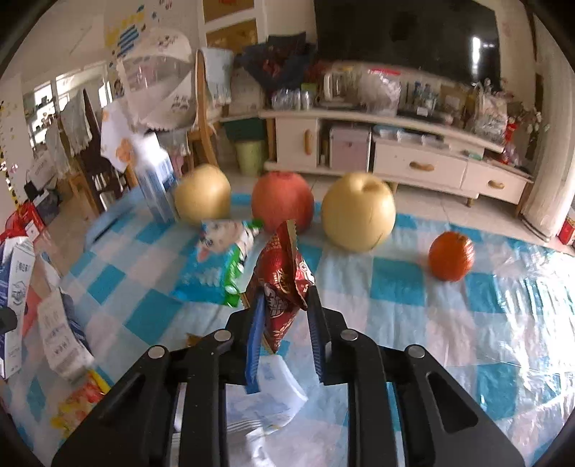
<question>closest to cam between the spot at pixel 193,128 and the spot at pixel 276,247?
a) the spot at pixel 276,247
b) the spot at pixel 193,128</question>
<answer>a)</answer>
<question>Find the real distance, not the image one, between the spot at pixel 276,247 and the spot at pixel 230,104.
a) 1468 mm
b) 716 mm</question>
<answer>a)</answer>
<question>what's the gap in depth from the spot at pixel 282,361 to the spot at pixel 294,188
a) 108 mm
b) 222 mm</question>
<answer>a)</answer>
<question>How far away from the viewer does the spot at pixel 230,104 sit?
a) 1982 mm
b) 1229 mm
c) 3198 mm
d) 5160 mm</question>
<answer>b)</answer>
